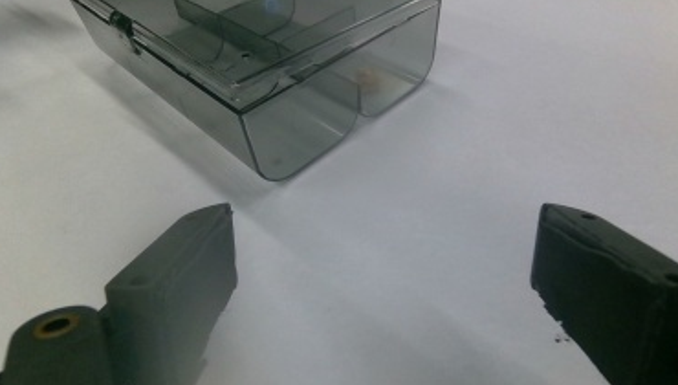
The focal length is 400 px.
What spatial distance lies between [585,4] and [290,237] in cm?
27.1

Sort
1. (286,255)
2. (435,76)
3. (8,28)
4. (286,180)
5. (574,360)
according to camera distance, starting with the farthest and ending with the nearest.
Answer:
(8,28) > (435,76) > (286,180) > (286,255) > (574,360)

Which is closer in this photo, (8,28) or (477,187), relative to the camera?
(477,187)

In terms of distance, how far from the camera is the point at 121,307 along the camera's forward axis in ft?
0.20

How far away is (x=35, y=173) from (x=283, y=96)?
14.2 cm

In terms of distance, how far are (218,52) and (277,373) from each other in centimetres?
20.9

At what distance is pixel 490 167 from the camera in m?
0.18

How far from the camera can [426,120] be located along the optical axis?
8.11 inches

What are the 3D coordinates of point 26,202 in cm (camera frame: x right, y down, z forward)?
(-14.6, 0.5, 18.8)

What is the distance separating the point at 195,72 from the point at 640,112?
0.21 metres

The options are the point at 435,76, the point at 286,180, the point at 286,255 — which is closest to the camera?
the point at 286,255

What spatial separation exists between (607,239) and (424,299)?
75 mm

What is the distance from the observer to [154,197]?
7.25 inches

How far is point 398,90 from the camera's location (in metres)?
0.21

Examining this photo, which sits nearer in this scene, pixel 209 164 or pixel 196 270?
pixel 196 270

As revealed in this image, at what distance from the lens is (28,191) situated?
0.19 m

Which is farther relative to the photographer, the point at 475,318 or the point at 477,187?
the point at 477,187

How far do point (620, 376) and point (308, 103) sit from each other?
0.13 m

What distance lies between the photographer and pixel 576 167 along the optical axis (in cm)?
17.6

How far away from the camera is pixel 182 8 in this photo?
28.2 cm

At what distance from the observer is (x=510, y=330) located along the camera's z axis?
129mm

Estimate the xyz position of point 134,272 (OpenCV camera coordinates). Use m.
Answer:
(-0.034, 0.013, 0.066)

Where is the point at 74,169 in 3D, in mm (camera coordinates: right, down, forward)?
(-132, -11, 202)
